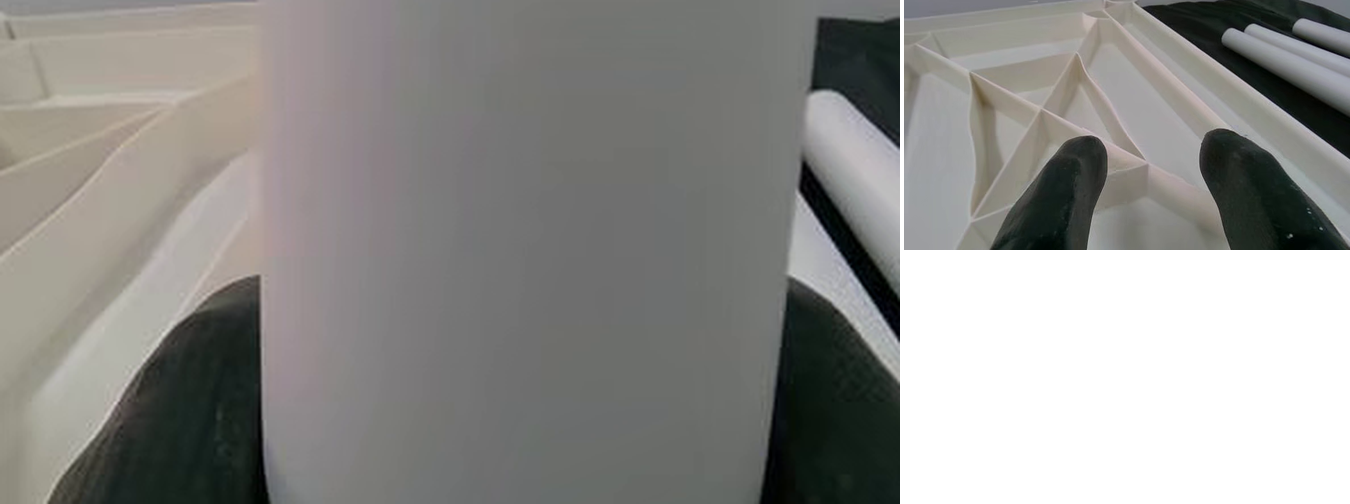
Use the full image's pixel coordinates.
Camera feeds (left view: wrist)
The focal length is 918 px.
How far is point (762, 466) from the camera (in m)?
0.062
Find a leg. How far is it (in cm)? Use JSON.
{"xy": [555, 130], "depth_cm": 5.4}
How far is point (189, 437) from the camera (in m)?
0.061
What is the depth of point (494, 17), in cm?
5.4
